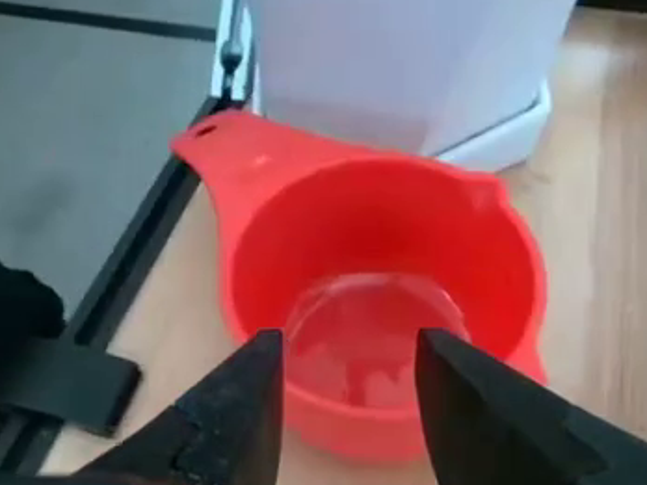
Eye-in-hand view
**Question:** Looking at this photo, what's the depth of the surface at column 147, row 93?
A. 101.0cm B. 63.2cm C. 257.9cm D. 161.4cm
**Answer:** D

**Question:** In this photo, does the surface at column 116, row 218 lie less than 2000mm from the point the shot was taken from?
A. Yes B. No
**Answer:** A

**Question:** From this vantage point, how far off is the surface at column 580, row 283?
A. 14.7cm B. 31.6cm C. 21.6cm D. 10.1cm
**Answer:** C

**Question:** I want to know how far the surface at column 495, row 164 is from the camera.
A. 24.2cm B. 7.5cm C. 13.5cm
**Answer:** A

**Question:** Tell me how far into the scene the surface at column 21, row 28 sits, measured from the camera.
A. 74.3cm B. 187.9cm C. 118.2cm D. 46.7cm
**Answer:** B

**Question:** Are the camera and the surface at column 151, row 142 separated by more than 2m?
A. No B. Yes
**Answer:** A

